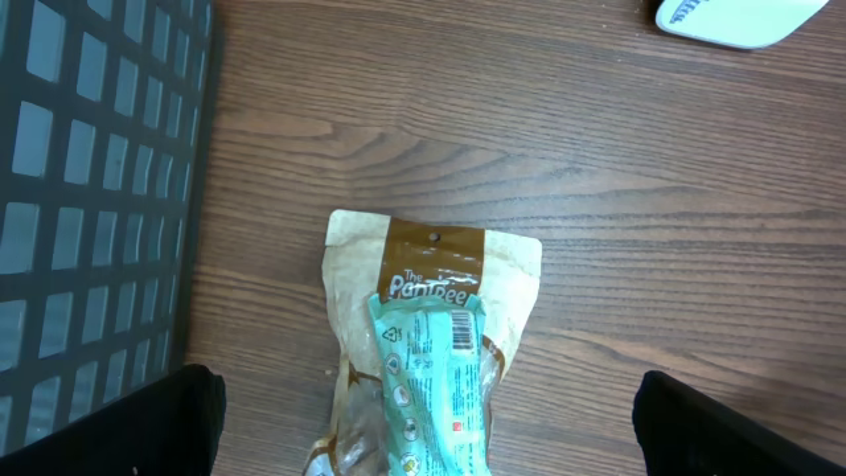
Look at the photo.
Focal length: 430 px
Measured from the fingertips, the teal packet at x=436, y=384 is 17.8 centimeters away.
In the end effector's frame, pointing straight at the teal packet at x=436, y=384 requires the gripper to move down.
